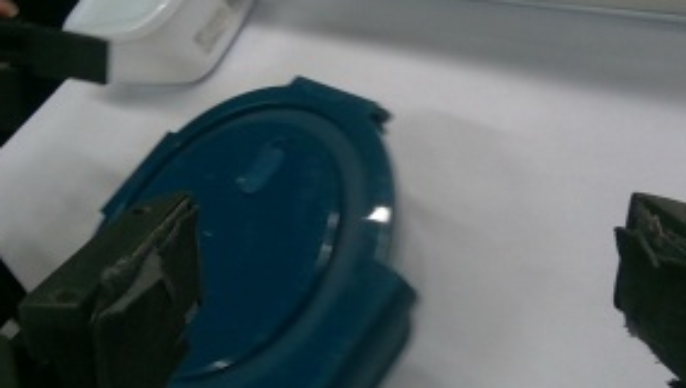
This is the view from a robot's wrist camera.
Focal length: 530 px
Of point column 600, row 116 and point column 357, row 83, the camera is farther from point column 357, row 83.
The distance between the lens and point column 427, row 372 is 20.8 centimeters.
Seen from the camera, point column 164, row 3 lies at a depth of 35.0 centimeters.
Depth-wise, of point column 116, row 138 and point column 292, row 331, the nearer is point column 292, row 331.
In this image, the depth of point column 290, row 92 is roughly 22.6 centimeters.
